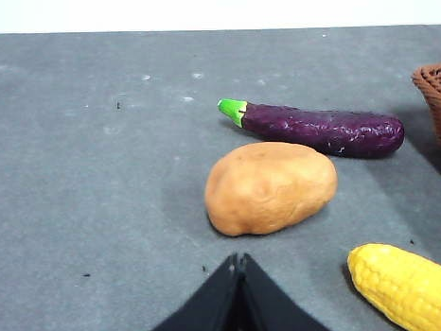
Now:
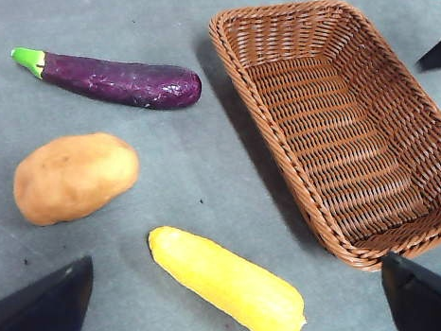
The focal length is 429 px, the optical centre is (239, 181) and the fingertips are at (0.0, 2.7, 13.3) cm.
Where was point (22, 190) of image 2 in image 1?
[214, 185]
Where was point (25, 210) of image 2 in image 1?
[213, 207]
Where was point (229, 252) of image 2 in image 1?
out of view
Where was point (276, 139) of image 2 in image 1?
out of view
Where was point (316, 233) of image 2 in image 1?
out of view
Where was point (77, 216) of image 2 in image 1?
[265, 224]
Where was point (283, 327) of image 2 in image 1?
out of view
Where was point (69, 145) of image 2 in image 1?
[266, 146]
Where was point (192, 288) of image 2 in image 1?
[411, 326]
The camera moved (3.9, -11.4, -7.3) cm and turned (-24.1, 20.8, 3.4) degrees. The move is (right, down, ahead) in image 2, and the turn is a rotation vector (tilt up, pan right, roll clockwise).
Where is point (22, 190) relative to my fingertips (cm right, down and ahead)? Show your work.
Same point in image 1: (214, 185)
Lens distortion: small
Without the rotation = (214, 185) rotated by (24.1, -20.8, -3.4) degrees = (28, -11)
Parallax in y = -11 − 190 = -201 px
Pixels from centre = -11 − 181 = -192 px
Depth = (focal length × move down − pixels from centre × move ahead) / parallax = (429 × (-11.4) − (-192) × (-7.3)) / (-201) = (-4890.6 − 1401.6) / (-201) = -6292.2 / (-201) = 31.3 cm
Right of the camera = (x − centre x) × depth / focal length = (22 − 239) × 31.3 / 429 = -15.8 cm
Down from the camera = (y − centre y) × depth / focal length = (190 − 181) × 31.3 / 429 = 0.7 cm
Offset = (right, down, depth) − fingertips = (-15.8, 0.7, 31.3) − (0.0, 2.7, 13.3) = (-15.8, -2.0, 18.0) cm
Is that point where the fingertips would close? no
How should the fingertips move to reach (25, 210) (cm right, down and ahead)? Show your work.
Same point in image 1: (213, 207)
Lens distortion: small
Without the rotation = (213, 207) rotated by (24.1, -20.8, -3.4) degrees = (31, 18)
Parallax in y = 18 − 210 = -192 px
Pixels from centre = 18 − 181 = -163 px
Depth = (focal length × move down − pixels from centre × move ahead) / parallax = (429 × (-11.4) − (-163) × (-7.3)) / (-192) = (-4890.6 − 1189.9) / (-192) = -6080.5 / (-192) = 31.7 cm
Right of the camera = (x − centre x) × depth / focal length = (25 − 239) × 31.7 / 429 = -15.8 cm
Down from the camera = (y − centre y) × depth / focal length = (210 − 181) × 31.7 / 429 = 2.1 cm
Offset = (right, down, depth) − fingertips = (-15.8, 2.1, 31.7) − (0.0, 2.7, 13.3) = (-15.8, -0.6, 18.4) cm
Is that point where the fingertips would close? no
